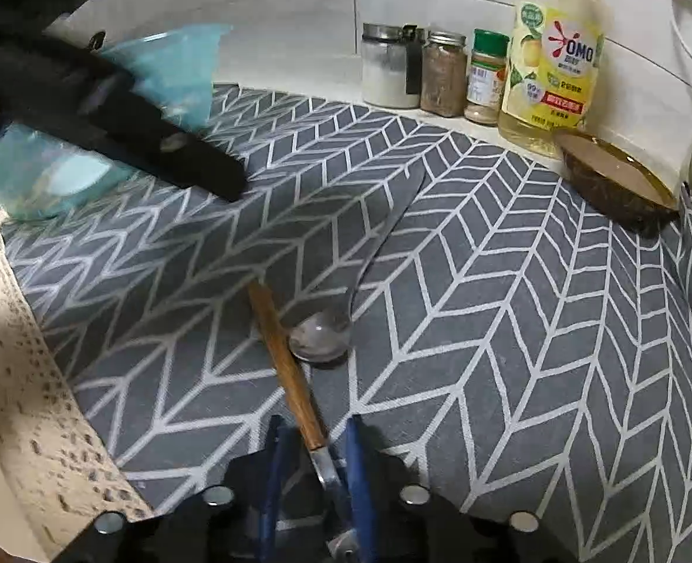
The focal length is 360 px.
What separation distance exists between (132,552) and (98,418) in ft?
0.307

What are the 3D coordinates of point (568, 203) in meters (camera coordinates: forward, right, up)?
(0.249, 0.181, 0.069)

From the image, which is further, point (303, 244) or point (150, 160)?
point (303, 244)

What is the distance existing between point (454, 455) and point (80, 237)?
274 mm

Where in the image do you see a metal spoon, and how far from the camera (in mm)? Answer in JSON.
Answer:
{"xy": [321, 339], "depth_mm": 145}

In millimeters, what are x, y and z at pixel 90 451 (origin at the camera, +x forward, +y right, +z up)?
(108, -104, -66)

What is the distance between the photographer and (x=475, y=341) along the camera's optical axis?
15.5 centimetres

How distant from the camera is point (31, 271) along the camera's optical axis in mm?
188

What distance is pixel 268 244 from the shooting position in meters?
0.198

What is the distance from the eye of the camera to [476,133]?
0.346m

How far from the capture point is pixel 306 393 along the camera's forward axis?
0.431ft

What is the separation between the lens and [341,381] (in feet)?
0.460

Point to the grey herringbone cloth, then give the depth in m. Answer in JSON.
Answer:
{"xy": [510, 318], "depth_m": 0.164}

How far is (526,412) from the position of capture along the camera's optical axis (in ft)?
0.425

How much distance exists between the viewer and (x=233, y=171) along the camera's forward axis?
0.112 m

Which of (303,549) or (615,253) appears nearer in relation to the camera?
(303,549)

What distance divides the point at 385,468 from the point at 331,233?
0.143 metres

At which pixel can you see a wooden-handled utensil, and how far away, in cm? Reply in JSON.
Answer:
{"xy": [287, 359], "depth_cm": 14.0}

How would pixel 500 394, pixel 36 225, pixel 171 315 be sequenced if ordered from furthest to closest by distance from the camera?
pixel 36 225 → pixel 171 315 → pixel 500 394

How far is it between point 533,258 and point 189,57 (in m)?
0.301
